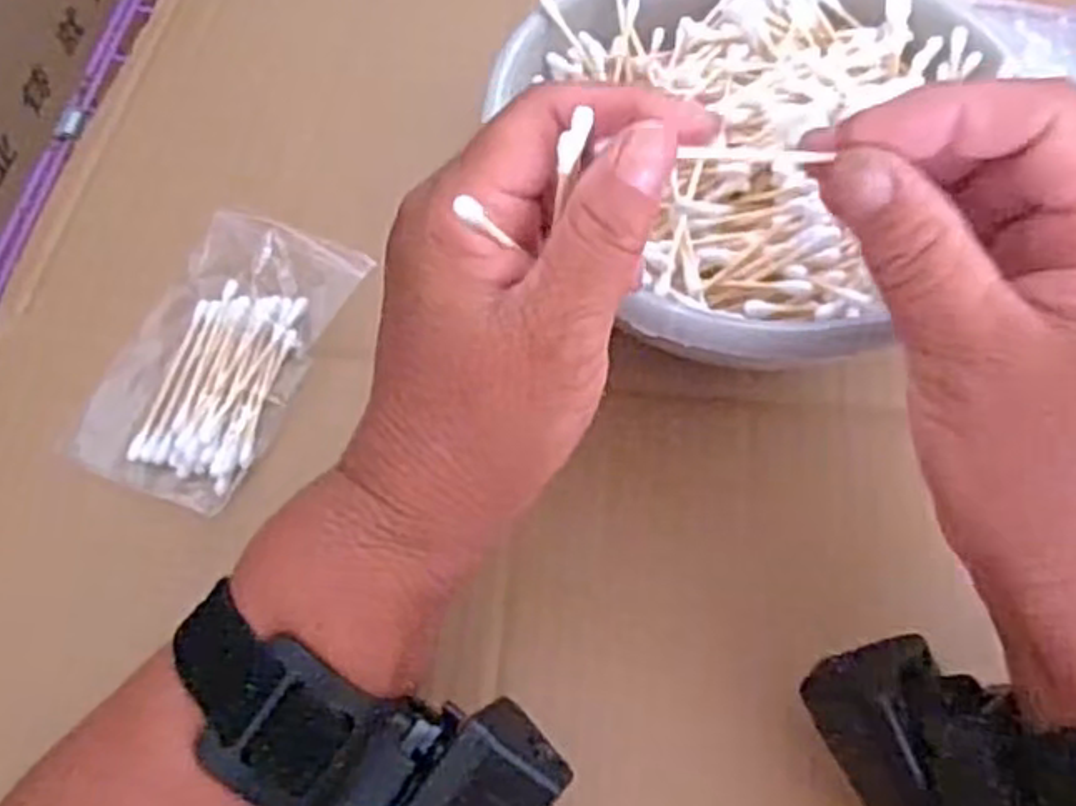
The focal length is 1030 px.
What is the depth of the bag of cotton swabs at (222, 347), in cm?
37.9
